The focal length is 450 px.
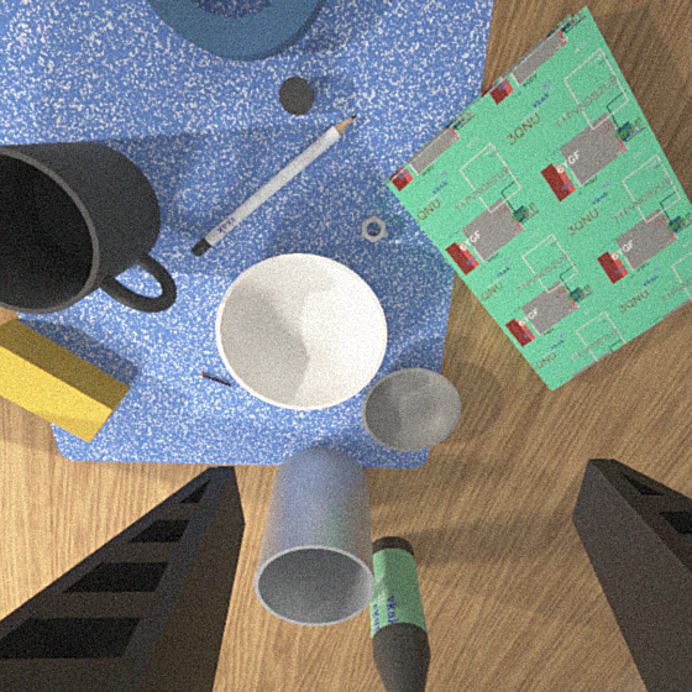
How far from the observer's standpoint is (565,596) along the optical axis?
19.53 inches

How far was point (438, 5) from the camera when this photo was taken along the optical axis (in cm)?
26.5

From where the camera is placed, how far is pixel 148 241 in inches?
12.03

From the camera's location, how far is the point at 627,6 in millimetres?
266

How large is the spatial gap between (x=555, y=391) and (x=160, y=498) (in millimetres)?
374

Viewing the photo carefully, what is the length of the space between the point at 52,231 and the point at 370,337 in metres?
0.237

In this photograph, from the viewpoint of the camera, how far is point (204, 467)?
41.4cm

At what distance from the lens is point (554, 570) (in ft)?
1.568

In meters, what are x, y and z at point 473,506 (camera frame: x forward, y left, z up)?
(0.437, -0.124, -0.155)

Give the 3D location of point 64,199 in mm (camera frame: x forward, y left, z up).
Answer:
(307, 191, 100)

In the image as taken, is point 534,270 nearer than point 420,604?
Yes

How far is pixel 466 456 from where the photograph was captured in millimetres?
411

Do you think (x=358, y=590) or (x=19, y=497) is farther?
(x=19, y=497)

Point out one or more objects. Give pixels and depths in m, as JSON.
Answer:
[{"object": "bowl", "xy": [300, 331], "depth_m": 0.351}, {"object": "cap", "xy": [295, 95], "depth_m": 0.271}, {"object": "nut", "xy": [378, 234], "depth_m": 0.315}, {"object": "mug", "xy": [61, 234], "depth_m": 0.317}, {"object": "book", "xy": [557, 205], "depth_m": 0.294}, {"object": "bolt", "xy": [211, 378], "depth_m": 0.369}]

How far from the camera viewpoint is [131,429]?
394mm

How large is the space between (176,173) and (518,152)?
0.223 metres

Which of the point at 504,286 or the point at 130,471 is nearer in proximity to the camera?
the point at 504,286

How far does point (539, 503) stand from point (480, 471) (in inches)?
2.94
